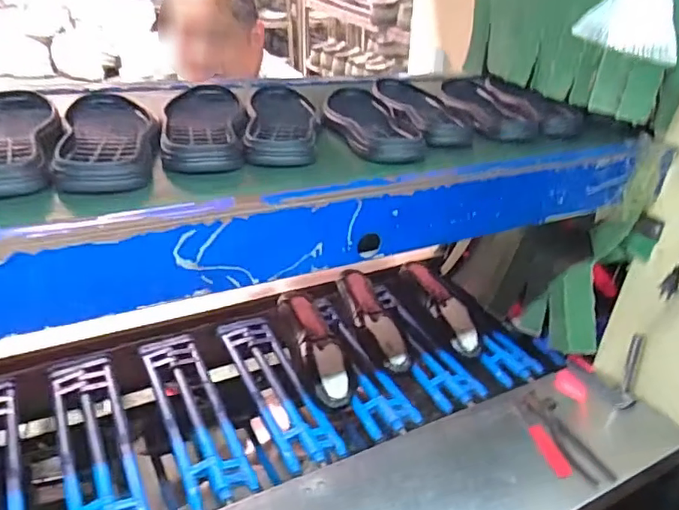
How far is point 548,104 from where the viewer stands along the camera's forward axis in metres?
0.906

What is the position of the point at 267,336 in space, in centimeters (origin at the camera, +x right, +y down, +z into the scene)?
(-13.9, 16.7, 109.3)

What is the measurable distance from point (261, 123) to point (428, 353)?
1.800 ft

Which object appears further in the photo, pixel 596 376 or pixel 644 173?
pixel 596 376

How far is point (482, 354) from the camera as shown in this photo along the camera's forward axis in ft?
3.438

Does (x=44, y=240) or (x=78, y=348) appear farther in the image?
(x=78, y=348)

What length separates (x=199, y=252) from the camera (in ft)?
1.644

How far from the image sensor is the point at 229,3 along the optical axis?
4.003ft

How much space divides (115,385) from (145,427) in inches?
9.60

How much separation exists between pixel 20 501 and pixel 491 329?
33.33 inches

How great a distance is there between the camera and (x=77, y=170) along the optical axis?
0.555 meters

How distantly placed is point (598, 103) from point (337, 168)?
447mm

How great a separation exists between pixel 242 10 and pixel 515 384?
955 millimetres

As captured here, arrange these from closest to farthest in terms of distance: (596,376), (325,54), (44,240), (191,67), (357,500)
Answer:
1. (44,240)
2. (357,500)
3. (596,376)
4. (191,67)
5. (325,54)

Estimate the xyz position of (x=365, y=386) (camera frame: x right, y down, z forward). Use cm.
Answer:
(5.1, 24.3, 97.5)

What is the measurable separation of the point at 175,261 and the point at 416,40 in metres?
1.054

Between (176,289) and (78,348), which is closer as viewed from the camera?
(176,289)

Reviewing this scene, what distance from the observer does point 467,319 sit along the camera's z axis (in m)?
1.099

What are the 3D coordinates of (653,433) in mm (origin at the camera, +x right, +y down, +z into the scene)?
(567, 320, 885)

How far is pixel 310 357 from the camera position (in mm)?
955

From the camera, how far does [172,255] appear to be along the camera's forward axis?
1.612 feet

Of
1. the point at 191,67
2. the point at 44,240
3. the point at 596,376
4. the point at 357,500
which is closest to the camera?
the point at 44,240

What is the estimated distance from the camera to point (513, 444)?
0.787 meters
